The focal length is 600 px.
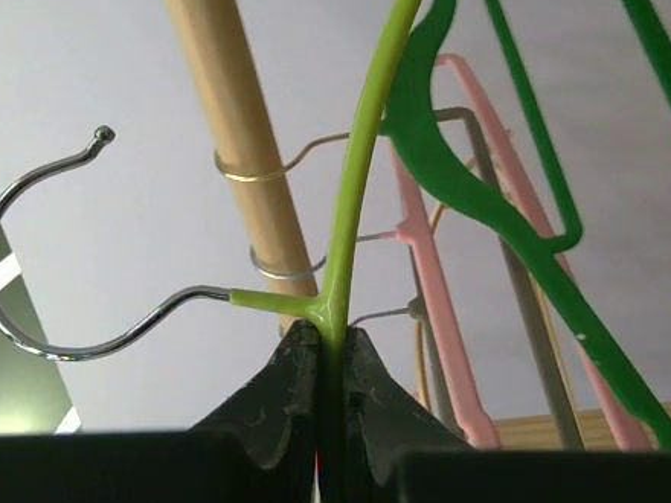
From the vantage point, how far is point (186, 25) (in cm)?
23.1

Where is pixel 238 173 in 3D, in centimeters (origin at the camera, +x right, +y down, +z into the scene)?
(-4.5, -3.7, 27.8)

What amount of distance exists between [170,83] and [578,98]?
39.0 cm

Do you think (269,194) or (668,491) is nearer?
(668,491)

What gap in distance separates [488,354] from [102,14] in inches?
21.25

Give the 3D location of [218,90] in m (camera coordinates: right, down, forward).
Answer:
(-0.049, -0.067, 0.249)

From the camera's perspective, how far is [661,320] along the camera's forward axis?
0.662m

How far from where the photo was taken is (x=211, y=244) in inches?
25.67

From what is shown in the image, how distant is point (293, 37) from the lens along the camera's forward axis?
54.3cm

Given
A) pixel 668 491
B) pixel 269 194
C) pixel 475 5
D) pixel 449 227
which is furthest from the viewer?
pixel 449 227

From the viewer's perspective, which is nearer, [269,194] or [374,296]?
[269,194]

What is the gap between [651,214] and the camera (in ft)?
1.982

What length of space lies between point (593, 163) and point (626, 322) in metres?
0.200

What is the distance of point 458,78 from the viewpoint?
20.94 inches

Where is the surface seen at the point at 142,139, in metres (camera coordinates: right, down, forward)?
(-0.195, -0.114, 0.603)

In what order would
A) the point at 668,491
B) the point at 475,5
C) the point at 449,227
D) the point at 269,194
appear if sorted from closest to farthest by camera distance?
the point at 668,491, the point at 269,194, the point at 475,5, the point at 449,227

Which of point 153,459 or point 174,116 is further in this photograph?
point 174,116

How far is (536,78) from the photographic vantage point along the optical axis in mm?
548

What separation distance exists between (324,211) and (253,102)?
0.360 meters

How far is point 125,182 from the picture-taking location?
626 millimetres

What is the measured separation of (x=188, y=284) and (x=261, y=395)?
610mm

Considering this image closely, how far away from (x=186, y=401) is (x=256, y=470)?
2.494 ft

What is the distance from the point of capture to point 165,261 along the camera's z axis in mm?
667
